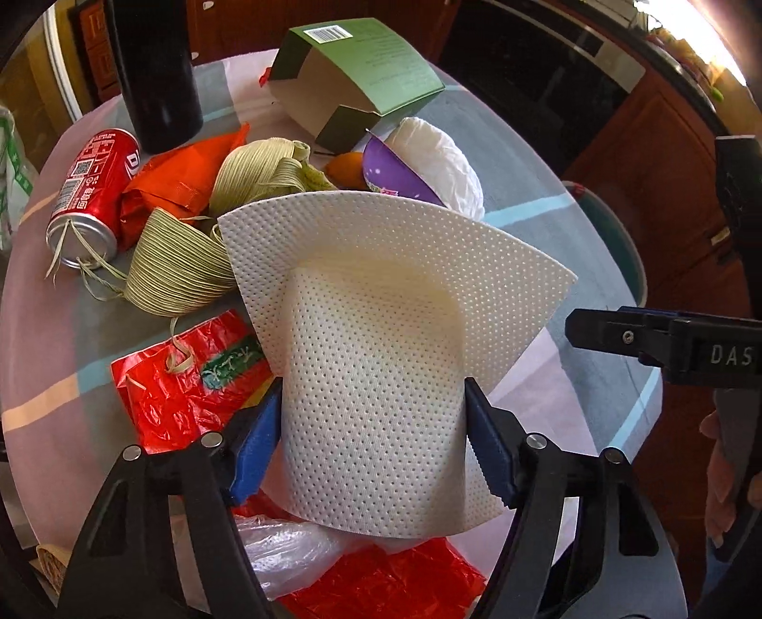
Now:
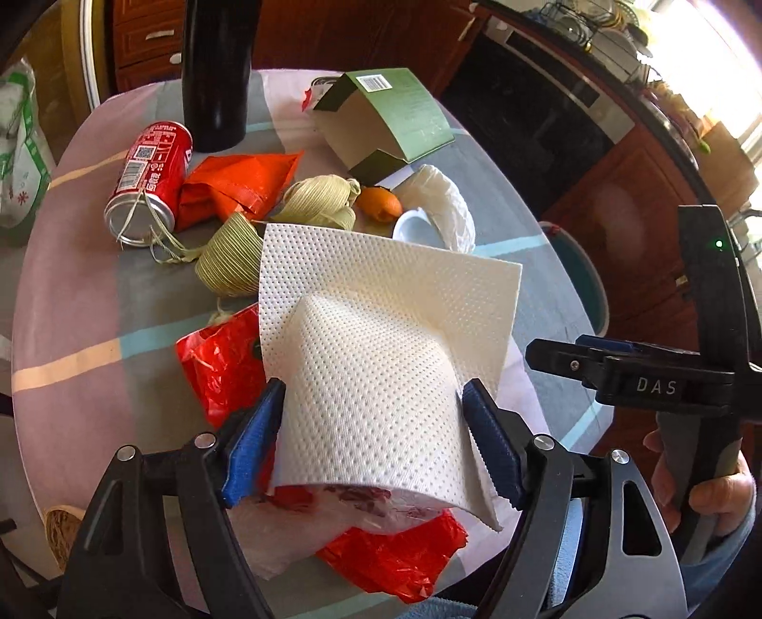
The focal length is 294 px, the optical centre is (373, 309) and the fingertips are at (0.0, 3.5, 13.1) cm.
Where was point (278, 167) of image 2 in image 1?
[218, 151]
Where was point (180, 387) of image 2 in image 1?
[126, 422]
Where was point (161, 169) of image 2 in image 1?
[96, 182]
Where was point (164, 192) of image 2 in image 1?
[97, 207]
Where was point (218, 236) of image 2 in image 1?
[141, 244]
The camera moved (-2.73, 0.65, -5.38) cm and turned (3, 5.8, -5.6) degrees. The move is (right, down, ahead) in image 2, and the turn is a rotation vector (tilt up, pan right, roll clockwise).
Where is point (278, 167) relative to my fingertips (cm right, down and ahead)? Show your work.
Match in image 1: (218, 151)
Lens distortion: too large to triangulate
Depth by eye ≈ 18.9 cm
Right of the camera ≈ -6.9 cm
Down from the camera ≈ -10.4 cm
From the fingertips = (right, down, depth) - fingertips = (-6.9, -10.4, 18.9) - (0.0, 3.5, 13.1) = (-6.9, -13.9, 5.8) cm
Is that point where the fingertips would close? no
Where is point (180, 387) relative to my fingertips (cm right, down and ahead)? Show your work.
Match in image 1: (126, 422)
Lens distortion: too large to triangulate
Depth by eye ≈ 14.4 cm
Right of the camera ≈ -11.5 cm
Down from the camera ≈ 4.7 cm
From the fingertips = (right, down, depth) - fingertips = (-11.5, 4.7, 14.4) - (0.0, 3.5, 13.1) = (-11.5, 1.2, 1.3) cm
Is that point where the fingertips would close? no
